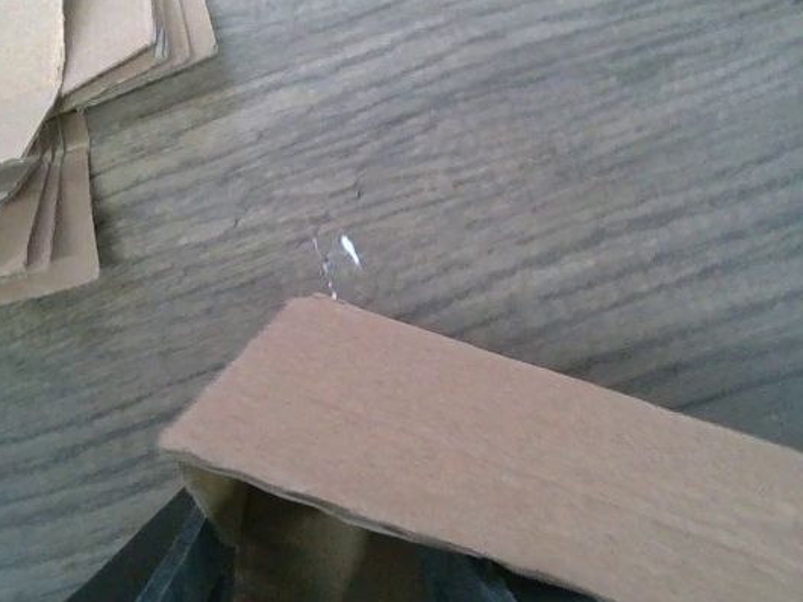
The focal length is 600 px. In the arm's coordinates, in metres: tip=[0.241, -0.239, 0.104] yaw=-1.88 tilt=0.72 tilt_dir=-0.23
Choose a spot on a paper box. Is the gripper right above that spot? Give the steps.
Paper box: pixel (356, 423)
Where the gripper would land: (327, 509)
Error right in the picture: about 0.006 m
Error up in the picture: about 0.012 m
Picture right, in the arm's axes = (cos(yaw), sin(yaw)) = (cos(-1.88), sin(-1.88)) = (-0.304, -0.953)
Picture up, in the arm's axes = (-sin(yaw), cos(yaw)) = (0.953, -0.304)
Move = error right * picture right + error up * picture up = 0.006 * (-0.304, -0.953) + 0.012 * (0.953, -0.304) = (0.010, -0.009) m
Target = tip + move = (0.241, -0.239) + (0.010, -0.009) = (0.251, -0.248) m
Length of the move = sqrt(0.010^2 + (-0.009)^2) = 0.013 m
Lined up (within 0.02 m)? 0.013 < 0.02, so yes
